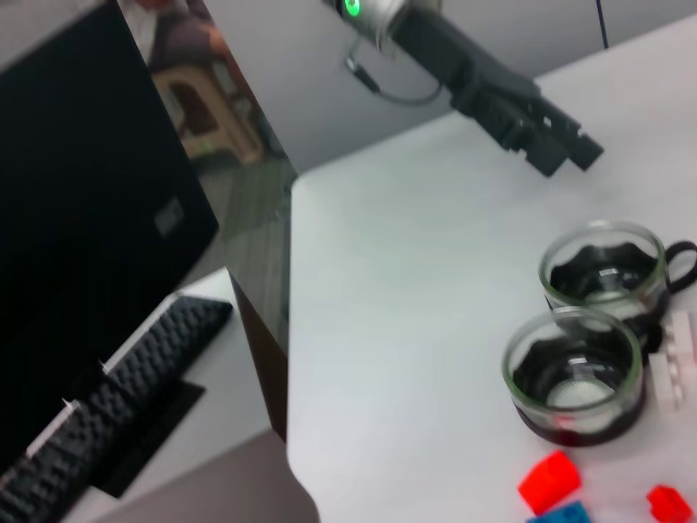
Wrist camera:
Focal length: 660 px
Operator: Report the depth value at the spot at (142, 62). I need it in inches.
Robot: Its depth is about 30.7in.
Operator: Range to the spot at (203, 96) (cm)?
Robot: The spot at (203, 96) sits about 234.6cm away.
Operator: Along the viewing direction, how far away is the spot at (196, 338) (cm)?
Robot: It's roughly 89.5cm from the lens.
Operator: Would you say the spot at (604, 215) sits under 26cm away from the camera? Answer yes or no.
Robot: No.
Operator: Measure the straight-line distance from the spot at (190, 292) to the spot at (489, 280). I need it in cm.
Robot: Approximately 61.8cm.
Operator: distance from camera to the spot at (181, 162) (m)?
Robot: Depth: 0.862m.
